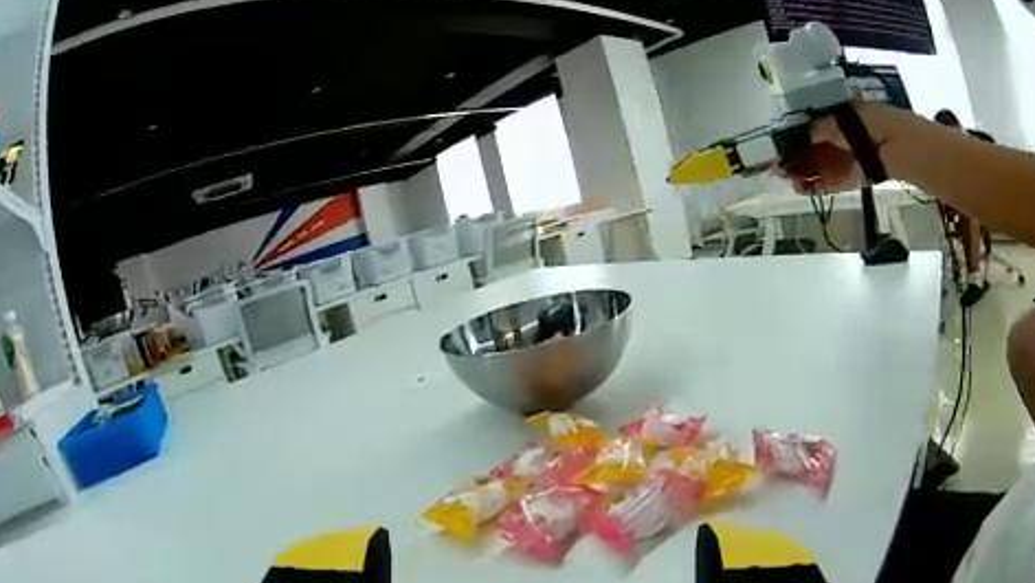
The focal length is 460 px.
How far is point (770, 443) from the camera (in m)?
0.262
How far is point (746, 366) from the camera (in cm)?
43.7
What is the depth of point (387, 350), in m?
0.909
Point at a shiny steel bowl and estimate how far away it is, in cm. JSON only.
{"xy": [535, 355], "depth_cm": 37.8}
